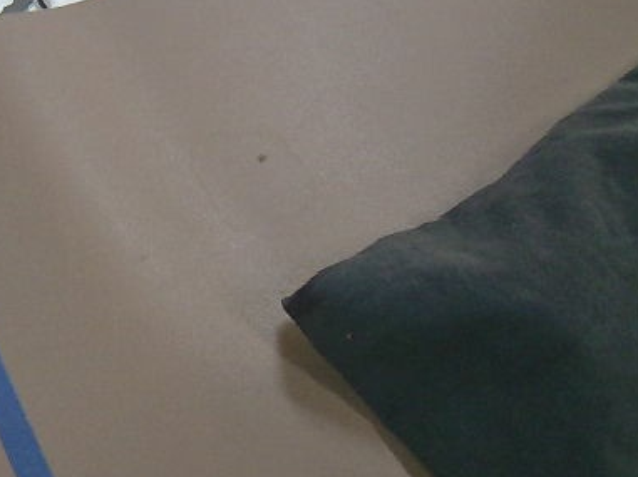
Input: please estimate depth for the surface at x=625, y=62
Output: 32.8cm
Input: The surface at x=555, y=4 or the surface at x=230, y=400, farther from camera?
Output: the surface at x=555, y=4
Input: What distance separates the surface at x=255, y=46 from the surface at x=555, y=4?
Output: 13.0cm
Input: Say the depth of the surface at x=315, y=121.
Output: 30.7cm
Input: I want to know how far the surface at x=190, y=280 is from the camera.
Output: 26.9cm
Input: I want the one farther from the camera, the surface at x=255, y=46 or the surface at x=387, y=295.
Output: the surface at x=255, y=46
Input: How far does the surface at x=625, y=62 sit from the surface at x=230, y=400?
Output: 21.2cm
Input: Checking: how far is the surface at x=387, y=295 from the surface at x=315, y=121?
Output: 8.3cm
